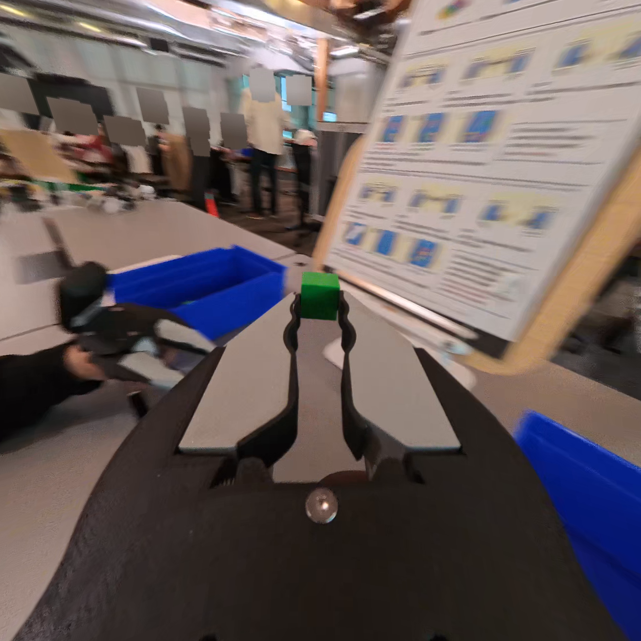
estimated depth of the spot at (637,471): 0.24 m
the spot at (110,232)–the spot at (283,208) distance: 3.98 m
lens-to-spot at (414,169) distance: 0.34 m
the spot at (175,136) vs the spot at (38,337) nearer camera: the spot at (38,337)
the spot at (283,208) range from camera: 4.69 m
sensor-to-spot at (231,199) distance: 4.77 m
